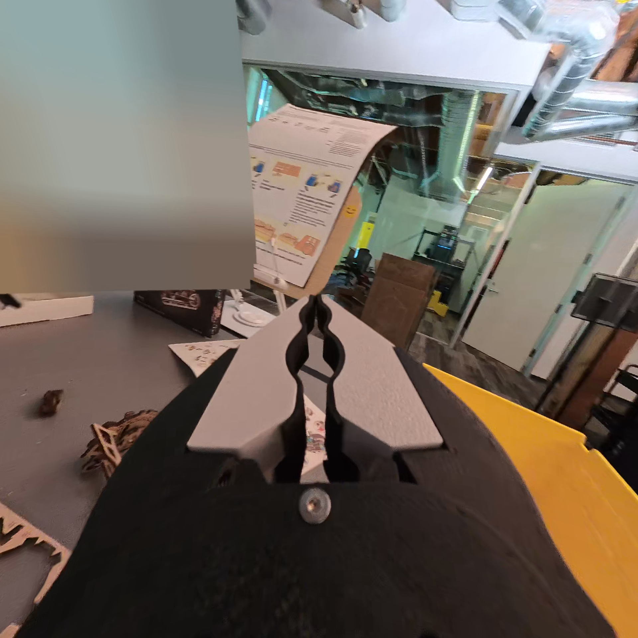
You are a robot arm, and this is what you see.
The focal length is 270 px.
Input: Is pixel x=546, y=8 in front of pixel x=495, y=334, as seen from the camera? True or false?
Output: true
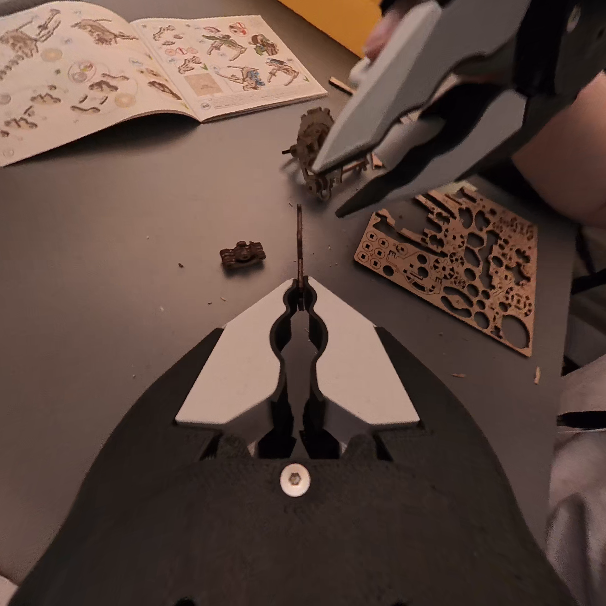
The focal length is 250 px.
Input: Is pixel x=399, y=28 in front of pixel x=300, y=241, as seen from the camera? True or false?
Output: true
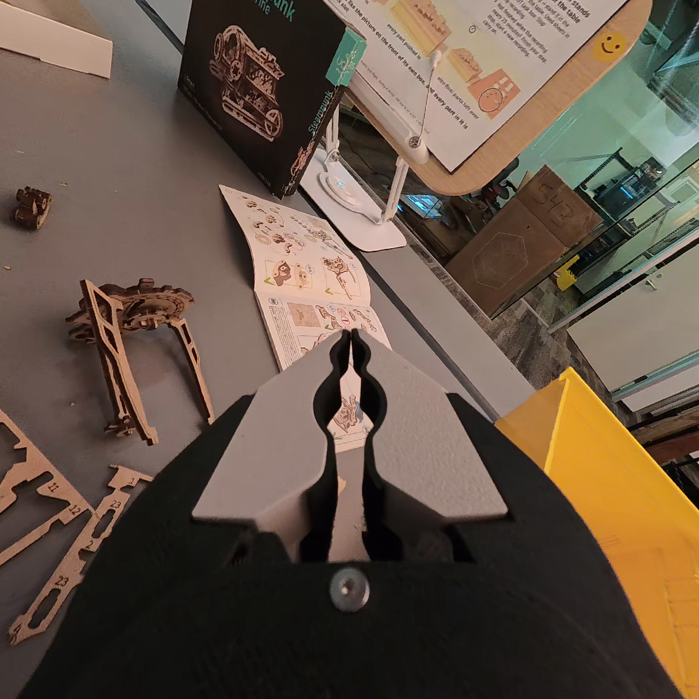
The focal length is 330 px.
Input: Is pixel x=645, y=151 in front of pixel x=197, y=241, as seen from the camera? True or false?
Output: false
